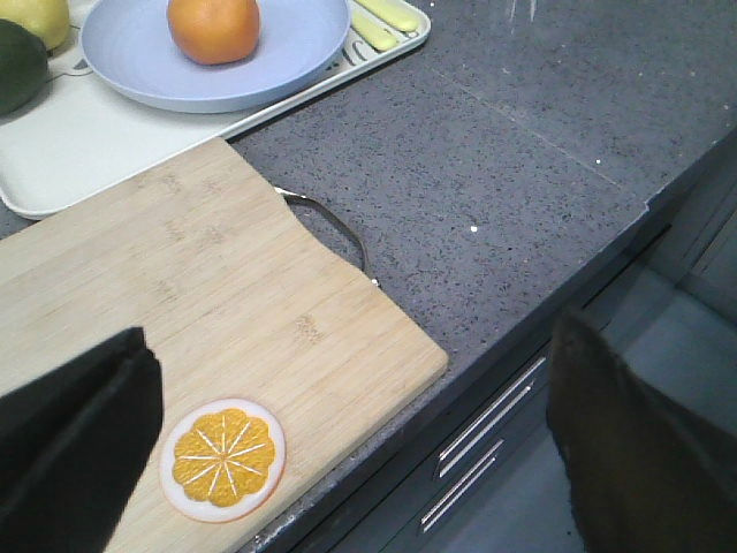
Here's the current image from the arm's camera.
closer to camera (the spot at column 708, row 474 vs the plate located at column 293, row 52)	the spot at column 708, row 474
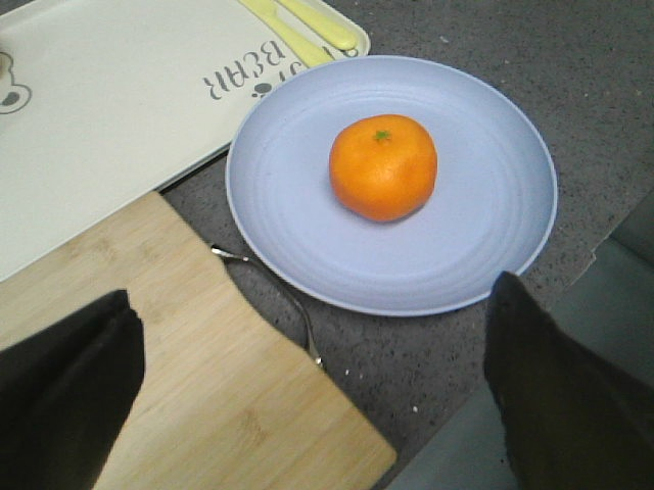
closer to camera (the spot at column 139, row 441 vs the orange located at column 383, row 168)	the spot at column 139, row 441
